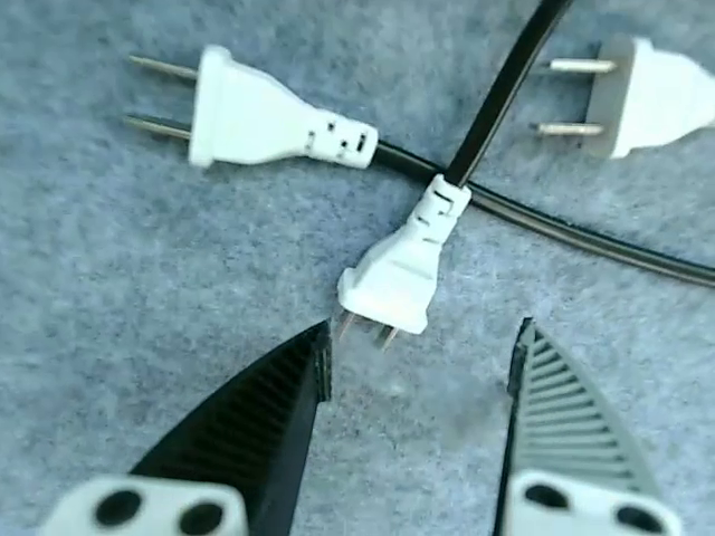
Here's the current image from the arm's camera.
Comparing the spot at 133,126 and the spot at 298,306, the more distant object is the spot at 298,306.
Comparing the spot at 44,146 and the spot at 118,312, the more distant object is the spot at 118,312.
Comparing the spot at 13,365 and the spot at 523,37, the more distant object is the spot at 13,365.
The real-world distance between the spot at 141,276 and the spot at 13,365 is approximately 2.1 inches.
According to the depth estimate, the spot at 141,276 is 5.3 inches from the camera.
